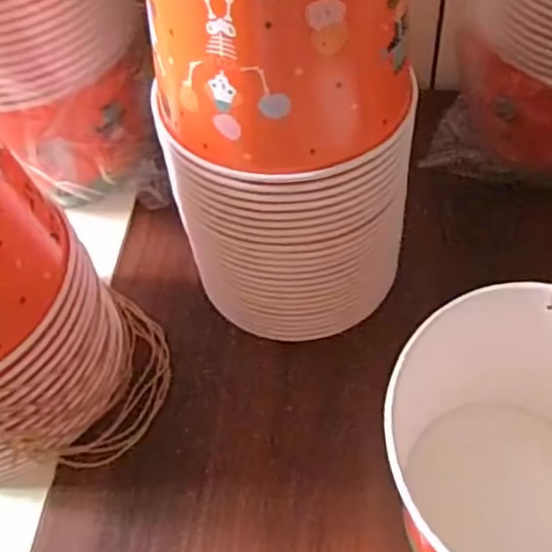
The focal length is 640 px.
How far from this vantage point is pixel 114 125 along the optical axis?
0.558 m

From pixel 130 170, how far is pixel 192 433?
0.246m

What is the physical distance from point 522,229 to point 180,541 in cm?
37.0

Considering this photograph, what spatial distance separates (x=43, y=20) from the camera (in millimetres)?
426

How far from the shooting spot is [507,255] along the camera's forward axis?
564 mm

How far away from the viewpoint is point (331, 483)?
44.6 cm

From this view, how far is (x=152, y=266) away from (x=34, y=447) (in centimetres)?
16.4

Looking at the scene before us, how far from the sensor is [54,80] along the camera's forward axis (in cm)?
45.6

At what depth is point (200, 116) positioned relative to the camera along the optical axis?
33.9 cm

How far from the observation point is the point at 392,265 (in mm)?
512

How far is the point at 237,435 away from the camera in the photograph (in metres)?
0.470

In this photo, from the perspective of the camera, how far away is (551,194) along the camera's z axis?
0.543 meters

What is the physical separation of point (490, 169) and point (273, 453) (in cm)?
30.5

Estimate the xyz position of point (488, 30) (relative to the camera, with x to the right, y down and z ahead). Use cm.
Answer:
(17.0, -19.8, 47.5)

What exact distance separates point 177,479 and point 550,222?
0.371m

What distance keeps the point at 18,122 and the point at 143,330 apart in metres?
0.179

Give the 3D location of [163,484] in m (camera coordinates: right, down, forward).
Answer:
(-0.071, 0.135, 0.460)

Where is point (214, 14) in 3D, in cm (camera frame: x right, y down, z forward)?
(-2.7, -12.1, 28.5)
